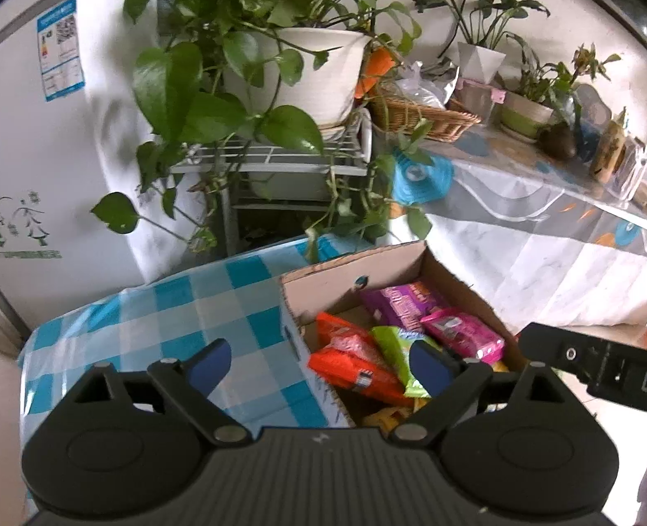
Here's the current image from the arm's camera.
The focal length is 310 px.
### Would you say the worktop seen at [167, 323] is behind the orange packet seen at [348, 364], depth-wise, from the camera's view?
Yes

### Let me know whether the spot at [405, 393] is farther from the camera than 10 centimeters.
Yes

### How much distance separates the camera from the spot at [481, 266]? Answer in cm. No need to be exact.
About 54 centimeters

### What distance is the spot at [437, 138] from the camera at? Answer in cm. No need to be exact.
About 46 centimeters

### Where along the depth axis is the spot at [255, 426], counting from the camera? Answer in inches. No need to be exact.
About 10 inches

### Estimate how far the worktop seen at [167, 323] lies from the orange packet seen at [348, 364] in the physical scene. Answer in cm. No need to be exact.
About 25 centimeters

